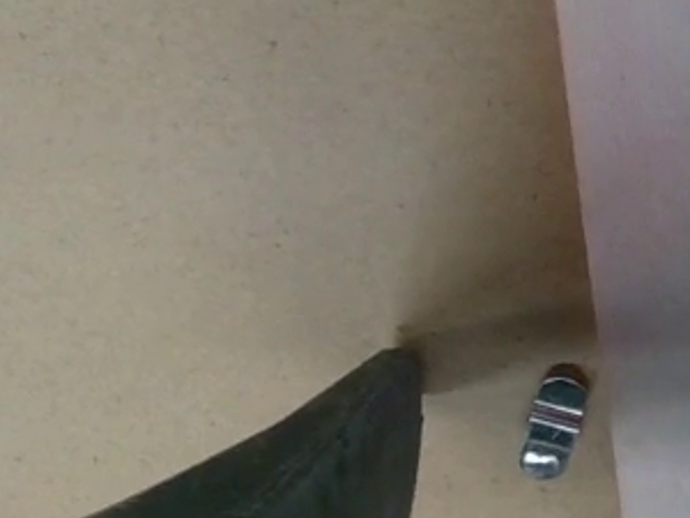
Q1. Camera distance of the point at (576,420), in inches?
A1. Estimated at 6.2 in.

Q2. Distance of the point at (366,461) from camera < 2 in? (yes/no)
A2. no

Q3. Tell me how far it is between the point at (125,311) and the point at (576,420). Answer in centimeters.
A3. It's about 7.5 cm.

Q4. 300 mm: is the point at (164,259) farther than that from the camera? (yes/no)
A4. no

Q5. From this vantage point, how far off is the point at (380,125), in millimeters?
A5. About 144 mm.

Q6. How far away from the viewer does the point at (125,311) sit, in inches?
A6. Looks like 7.0 in.

